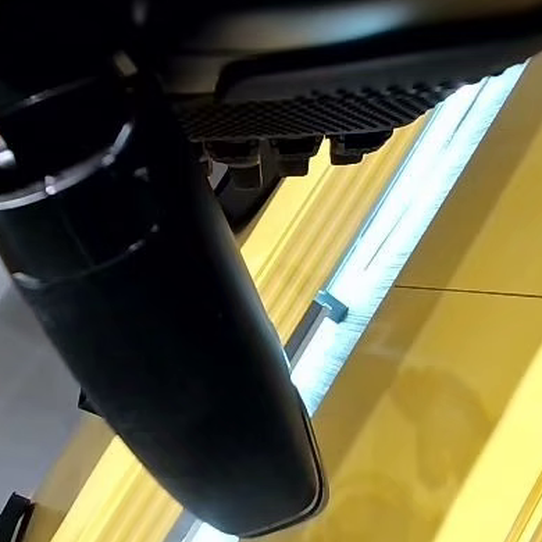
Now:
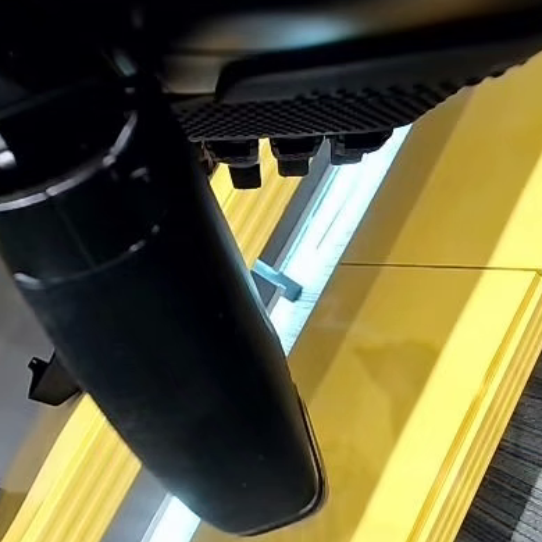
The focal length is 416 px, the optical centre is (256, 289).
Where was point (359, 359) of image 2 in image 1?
[415, 391]
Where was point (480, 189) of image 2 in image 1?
out of view
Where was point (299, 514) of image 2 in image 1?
on the gripper
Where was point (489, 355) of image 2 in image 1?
out of view
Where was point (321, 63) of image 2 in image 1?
on the gripper
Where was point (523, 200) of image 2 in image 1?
out of view
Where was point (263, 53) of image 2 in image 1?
on the gripper
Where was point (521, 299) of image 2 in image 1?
out of view
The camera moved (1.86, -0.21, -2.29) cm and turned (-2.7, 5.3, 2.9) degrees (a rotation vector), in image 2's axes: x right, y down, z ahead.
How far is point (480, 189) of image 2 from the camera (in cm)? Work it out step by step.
Match in image 1: out of view, so can't triangulate
Depth by eye ≈ 59.4 cm
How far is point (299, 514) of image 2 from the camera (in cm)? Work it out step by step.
Match in image 1: it moves with the camera, so can't triangulate
Depth by eye ≈ 8.8 cm
